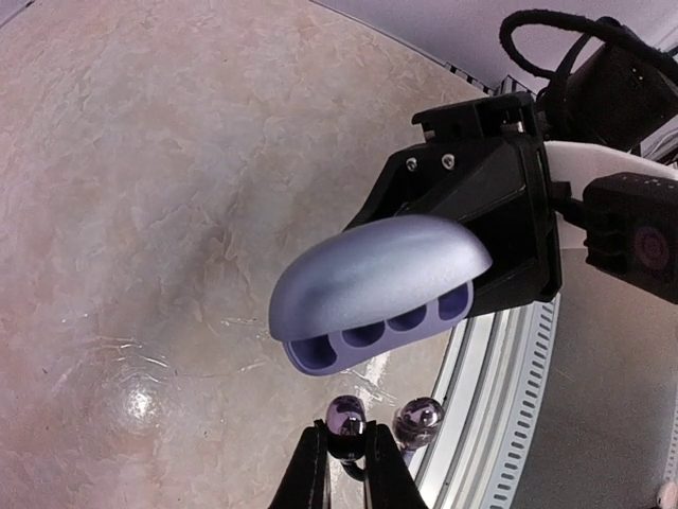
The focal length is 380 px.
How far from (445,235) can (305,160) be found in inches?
11.15

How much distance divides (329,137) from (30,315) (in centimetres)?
32.8

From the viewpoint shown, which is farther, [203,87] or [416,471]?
[203,87]

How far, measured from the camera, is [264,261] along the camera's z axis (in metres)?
0.306

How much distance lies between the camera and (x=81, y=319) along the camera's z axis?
0.245 metres

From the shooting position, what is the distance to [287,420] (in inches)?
10.51

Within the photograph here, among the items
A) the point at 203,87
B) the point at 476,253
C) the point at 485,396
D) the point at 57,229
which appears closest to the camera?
the point at 476,253

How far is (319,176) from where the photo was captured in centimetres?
35.0

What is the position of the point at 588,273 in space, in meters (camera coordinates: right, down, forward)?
(0.321, 0.023, 0.411)

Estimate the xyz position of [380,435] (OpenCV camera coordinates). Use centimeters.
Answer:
(1.0, 4.4, 8.4)

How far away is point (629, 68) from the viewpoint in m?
0.129

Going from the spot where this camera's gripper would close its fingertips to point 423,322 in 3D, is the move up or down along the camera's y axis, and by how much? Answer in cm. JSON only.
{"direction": "up", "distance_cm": 3.0}

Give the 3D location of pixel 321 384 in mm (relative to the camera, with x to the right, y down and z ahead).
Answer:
(-15, 102, 284)

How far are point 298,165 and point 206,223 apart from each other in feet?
0.340

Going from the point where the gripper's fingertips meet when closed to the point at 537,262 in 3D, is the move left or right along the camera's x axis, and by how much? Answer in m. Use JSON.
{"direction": "right", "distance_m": 0.080}

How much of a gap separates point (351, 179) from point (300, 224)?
7.2 cm

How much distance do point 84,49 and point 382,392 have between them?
499mm

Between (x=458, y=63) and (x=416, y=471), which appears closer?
(x=416, y=471)

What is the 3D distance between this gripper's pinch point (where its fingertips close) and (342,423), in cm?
1.1

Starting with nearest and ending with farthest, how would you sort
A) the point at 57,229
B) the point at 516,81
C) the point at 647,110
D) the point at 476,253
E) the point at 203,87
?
the point at 476,253
the point at 647,110
the point at 57,229
the point at 203,87
the point at 516,81

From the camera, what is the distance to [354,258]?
3.34 inches

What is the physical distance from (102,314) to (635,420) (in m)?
0.619

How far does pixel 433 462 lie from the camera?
0.283 meters

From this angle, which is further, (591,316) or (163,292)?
(591,316)

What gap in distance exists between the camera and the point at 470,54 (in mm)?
512

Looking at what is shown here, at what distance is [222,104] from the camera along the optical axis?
0.350m

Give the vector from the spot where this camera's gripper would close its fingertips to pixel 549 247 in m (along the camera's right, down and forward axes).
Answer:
(0.092, -0.054, 0.054)
